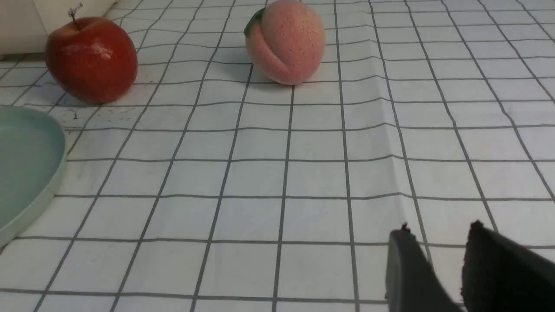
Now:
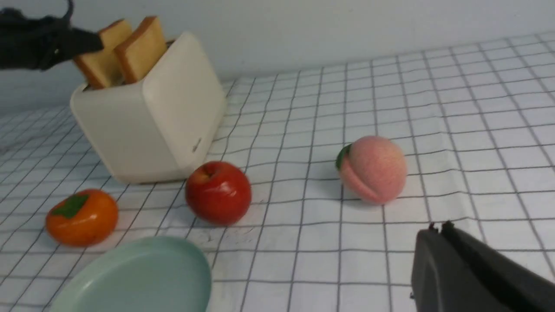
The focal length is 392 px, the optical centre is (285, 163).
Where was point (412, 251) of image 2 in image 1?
[318, 130]
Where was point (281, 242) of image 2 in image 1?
[167, 121]
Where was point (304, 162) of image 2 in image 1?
[210, 46]
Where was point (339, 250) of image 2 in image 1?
[235, 129]
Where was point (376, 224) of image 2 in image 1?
[282, 105]
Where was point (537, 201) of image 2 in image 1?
[454, 86]
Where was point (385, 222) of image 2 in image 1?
[293, 104]
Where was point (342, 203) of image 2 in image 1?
[248, 85]
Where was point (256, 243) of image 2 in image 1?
[135, 122]
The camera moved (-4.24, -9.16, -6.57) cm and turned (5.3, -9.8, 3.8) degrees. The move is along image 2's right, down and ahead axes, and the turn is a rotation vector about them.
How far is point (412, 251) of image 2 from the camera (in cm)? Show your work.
Match in image 1: (318, 130)
Lens distortion: small
With the camera's turn undone = (318, 130) rotated by (-5.3, 9.8, -3.8) degrees = (386, 162)
Shift in y = 162 - 251 = -89 px
Pixels from centre = 162 - 163 = -1 px
Depth = (focal length * move down - pixels from centre * move ahead) / shift = (392 * (-9.16) - (-1) * (-6.57)) / (-89) = (-3590.72 - 6.57) / (-89) = -3597.29 / (-89) = 40.4 cm
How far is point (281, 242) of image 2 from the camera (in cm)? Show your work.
Match in image 1: (167, 121)
Lens distortion: small
With the camera's turn undone = (167, 121) rotated by (-5.3, 9.8, -3.8) degrees = (236, 164)
Shift in y = 164 - 242 = -78 px
Pixels from centre = 164 - 163 = 1 px
Depth = (focal length * move down - pixels from centre * move ahead) / shift = (392 * (-9.16) - 1 * (-6.57)) / (-78) = (-3590.72 - (-6.57)) / (-78) = -3584.15 / (-78) = 46.0 cm
